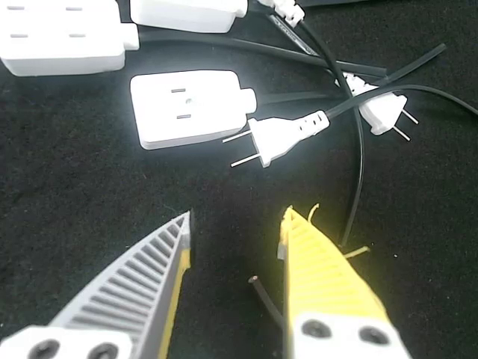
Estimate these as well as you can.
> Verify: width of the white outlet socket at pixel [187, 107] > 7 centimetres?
no
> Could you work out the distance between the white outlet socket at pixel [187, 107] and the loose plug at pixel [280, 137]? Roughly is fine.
5 centimetres
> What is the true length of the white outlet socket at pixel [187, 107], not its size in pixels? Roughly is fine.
6 centimetres
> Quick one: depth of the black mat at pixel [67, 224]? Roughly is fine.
15 centimetres
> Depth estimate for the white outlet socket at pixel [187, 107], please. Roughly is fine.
15 centimetres
